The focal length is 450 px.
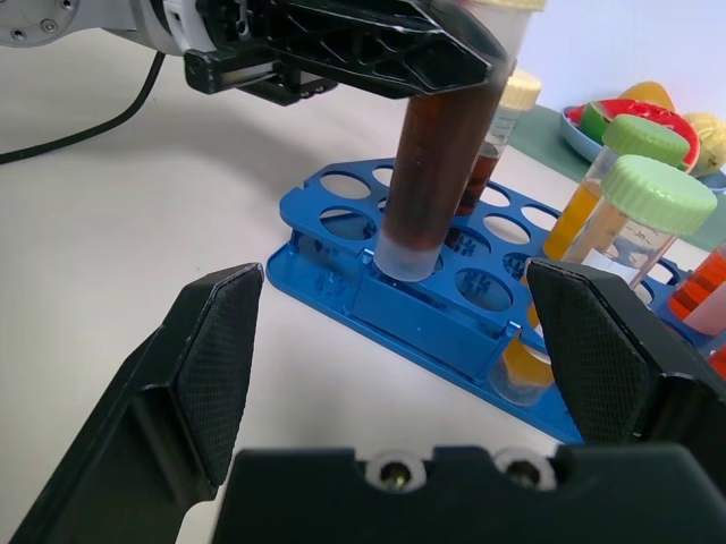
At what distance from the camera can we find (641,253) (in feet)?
0.50

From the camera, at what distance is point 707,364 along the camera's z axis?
0.06 metres

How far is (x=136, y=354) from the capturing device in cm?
6.6

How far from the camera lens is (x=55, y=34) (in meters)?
0.18

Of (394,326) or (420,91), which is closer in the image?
(420,91)

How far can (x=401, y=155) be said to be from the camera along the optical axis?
16.2 centimetres

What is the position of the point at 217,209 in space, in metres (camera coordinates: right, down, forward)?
(-0.083, -0.037, 0.266)

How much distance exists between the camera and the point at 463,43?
0.368ft

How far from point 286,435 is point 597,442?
4.89 inches

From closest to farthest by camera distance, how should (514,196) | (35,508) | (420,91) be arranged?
1. (35,508)
2. (420,91)
3. (514,196)

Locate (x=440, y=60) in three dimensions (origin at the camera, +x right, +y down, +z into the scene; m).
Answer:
(0.022, -0.054, 0.116)

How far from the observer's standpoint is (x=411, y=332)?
0.21 meters

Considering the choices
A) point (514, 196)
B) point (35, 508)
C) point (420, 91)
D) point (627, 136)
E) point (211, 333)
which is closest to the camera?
point (35, 508)

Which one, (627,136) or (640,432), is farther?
(627,136)

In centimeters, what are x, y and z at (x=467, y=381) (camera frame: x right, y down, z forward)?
(5.1, 5.1, 20.7)

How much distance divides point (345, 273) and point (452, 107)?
108 millimetres

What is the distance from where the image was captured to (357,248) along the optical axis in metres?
0.20

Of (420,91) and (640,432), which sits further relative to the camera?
(420,91)

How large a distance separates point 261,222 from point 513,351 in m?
0.16

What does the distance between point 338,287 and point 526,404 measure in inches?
4.06

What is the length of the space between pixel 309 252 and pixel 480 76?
13.8cm

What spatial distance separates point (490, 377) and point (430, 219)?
83 mm

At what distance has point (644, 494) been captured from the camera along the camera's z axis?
45mm
